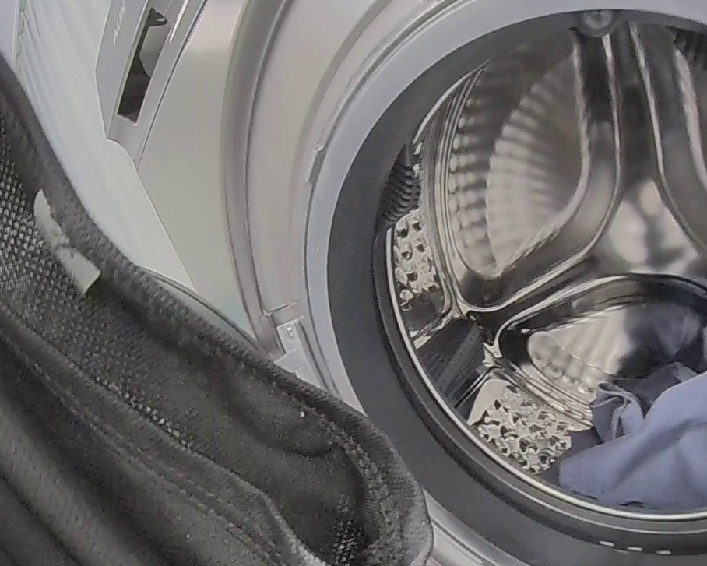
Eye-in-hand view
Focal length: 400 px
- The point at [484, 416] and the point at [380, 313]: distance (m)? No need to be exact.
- 0.26m
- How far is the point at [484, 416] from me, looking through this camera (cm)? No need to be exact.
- 46cm
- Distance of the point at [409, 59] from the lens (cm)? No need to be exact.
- 15cm
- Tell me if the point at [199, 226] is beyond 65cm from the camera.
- no
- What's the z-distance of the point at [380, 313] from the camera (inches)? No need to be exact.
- 12in
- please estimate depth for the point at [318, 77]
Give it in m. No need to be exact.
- 0.19m
